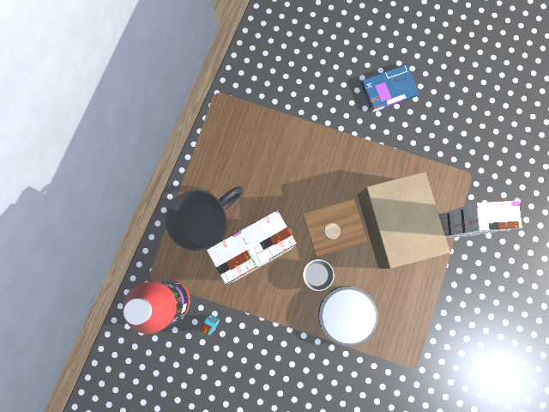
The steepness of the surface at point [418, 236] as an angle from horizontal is 0°.
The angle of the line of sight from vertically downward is 7°.
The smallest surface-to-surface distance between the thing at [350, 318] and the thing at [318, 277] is 1 centimetre.
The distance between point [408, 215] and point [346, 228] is 11 centimetres.
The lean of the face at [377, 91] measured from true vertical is 90°.
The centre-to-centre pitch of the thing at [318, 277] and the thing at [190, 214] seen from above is 19 centimetres.
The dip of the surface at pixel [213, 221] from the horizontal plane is 0°.
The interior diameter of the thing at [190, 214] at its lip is 8 centimetres.
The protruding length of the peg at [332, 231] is 1 centimetre.
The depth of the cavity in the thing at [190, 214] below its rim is 9 centimetres.
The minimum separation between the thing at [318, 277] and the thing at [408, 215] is 7 centimetres.
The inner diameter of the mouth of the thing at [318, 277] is 4 centimetres.
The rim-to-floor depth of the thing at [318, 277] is 3 centimetres.
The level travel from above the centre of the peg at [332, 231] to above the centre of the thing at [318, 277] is 7 centimetres.
